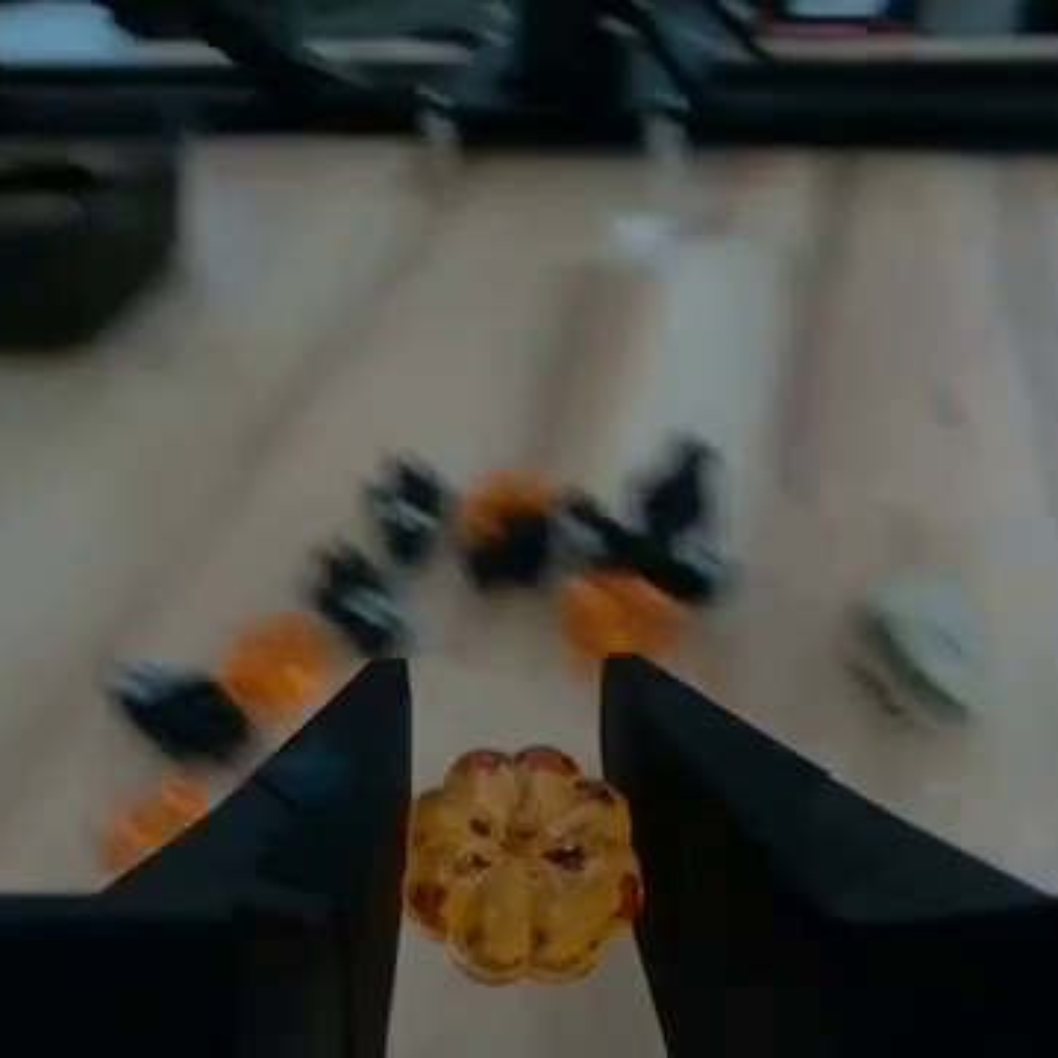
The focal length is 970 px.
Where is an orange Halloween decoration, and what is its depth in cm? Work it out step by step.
Position in the image: (524, 886)
Opposite edges: (517, 757), (527, 977)
Apparent size = √((527 - 517)² + (977 - 757)²) = 220 px
True size ≈ 1.9 cm
Distance = focal length · true size / apparent size = 970 · 1.9 / 220 = 8.4 cm
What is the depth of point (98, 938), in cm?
3.6
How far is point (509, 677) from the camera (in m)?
0.212
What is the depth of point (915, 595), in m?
0.209
